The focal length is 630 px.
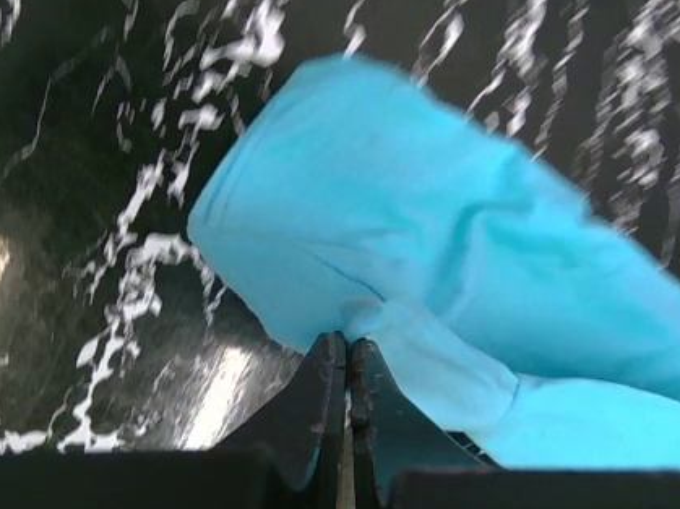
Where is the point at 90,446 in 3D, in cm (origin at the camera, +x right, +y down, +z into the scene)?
(-13.1, 10.1, 33.3)

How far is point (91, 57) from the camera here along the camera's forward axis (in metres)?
0.344

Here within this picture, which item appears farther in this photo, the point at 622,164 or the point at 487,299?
the point at 622,164

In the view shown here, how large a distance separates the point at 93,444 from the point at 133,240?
110 mm

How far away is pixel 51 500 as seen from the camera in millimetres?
33

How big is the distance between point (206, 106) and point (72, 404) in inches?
7.02

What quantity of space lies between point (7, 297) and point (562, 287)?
0.334 meters

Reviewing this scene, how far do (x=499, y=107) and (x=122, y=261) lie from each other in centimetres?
26.7

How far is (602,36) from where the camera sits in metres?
0.474

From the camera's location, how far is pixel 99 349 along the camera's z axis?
13.27 inches

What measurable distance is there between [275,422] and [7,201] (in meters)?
0.289

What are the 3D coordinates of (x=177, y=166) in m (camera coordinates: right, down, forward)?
(-0.090, -0.049, 0.357)

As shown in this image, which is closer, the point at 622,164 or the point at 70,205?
the point at 70,205

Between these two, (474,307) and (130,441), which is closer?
(130,441)

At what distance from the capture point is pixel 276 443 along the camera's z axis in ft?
0.274

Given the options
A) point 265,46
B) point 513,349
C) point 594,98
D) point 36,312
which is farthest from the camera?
point 594,98

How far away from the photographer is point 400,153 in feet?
1.260

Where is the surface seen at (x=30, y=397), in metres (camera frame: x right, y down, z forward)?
(-0.158, 0.073, 0.324)

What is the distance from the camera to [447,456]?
0.080 m

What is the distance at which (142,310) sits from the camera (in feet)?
1.135

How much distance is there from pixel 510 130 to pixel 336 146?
0.141 meters

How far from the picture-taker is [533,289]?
0.415 metres

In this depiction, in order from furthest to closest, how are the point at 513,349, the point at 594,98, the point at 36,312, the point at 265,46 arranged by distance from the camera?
the point at 594,98 > the point at 513,349 > the point at 265,46 > the point at 36,312
